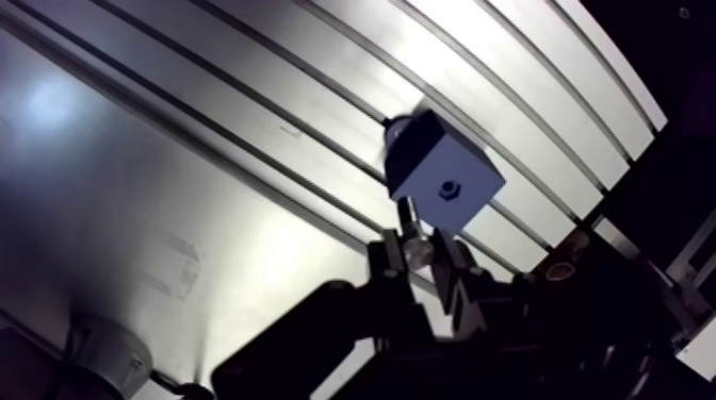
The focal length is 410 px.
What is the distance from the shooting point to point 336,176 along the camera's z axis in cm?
41.4

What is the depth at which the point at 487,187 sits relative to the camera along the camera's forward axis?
1.116ft

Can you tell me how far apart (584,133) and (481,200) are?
0.16m

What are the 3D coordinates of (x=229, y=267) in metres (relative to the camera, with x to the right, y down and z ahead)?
(-0.131, 0.074, 0.459)

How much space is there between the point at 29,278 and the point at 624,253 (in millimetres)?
2142

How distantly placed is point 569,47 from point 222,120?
353 millimetres

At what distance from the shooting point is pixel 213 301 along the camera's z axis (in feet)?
1.60

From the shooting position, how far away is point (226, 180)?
404 mm

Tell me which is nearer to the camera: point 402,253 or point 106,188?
point 402,253

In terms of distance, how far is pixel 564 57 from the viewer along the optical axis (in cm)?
34.3

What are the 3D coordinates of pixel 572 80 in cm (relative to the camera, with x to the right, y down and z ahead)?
(23.3, -12.6, 35.4)

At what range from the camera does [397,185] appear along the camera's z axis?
13.61 inches

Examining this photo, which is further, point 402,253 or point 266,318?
point 266,318

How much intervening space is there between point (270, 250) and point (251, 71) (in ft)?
0.64

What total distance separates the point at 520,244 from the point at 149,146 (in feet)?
1.41

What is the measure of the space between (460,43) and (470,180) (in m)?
0.13

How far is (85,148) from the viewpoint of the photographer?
1.265 feet

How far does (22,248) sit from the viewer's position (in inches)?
17.97

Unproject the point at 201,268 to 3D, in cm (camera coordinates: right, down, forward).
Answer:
(-16.6, 7.6, 46.0)

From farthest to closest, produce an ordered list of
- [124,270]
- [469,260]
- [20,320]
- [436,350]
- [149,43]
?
[20,320], [124,270], [149,43], [469,260], [436,350]

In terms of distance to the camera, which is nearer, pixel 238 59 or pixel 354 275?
pixel 238 59

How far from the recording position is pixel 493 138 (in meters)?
0.40

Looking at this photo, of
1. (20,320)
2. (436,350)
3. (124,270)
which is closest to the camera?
(436,350)
